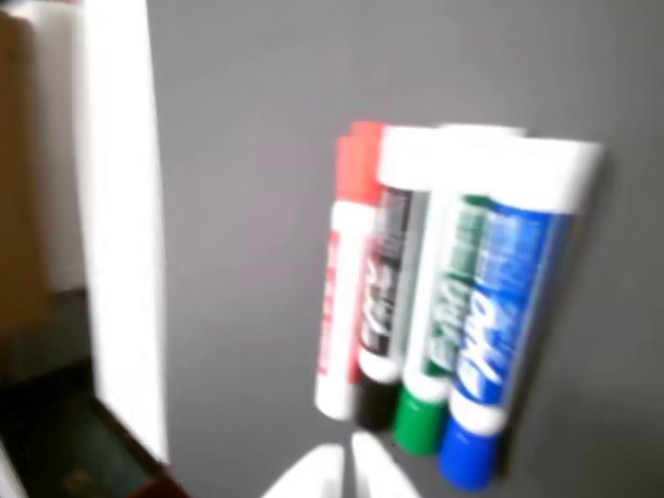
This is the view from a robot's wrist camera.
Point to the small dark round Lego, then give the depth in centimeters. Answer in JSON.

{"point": null, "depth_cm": null}

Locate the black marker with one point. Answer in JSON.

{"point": [383, 282]}

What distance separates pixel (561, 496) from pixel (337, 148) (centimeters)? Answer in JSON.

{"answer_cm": 13.6}

